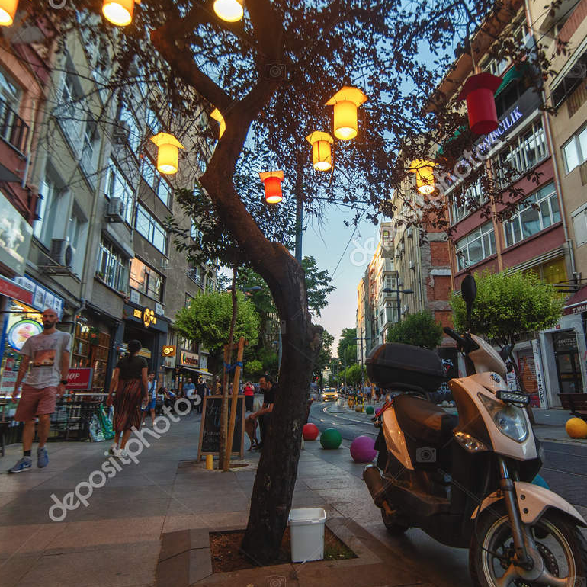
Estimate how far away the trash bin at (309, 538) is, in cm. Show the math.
Endpoints: (306, 507), (306, 562)
True size ≈ 33.9 cm
Size in the image = 562 - 507 = 55 px
Focal length ≈ 450 px
Depth = focal length · true size / size in the image = 450 · 33.9 / 55 = 277.4 cm
